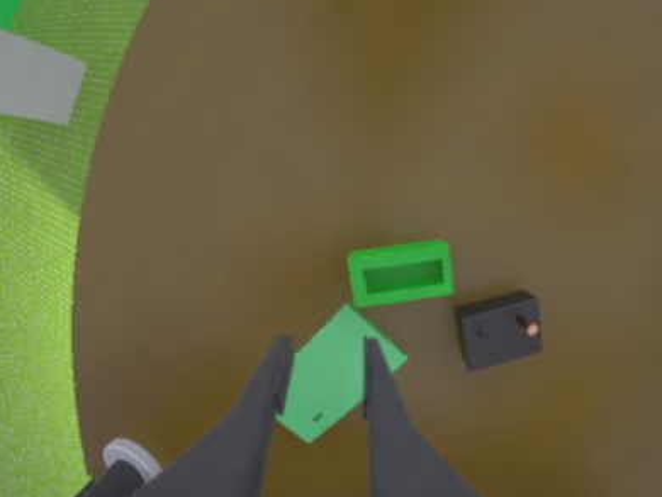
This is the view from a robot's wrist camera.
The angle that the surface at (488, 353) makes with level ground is 0 deg.
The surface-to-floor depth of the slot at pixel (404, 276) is 2 cm.
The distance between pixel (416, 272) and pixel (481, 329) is 7 cm.
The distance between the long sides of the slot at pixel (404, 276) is 2 cm.
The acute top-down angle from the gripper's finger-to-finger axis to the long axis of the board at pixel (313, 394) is 48 deg.
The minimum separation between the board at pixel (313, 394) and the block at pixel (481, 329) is 5 cm.
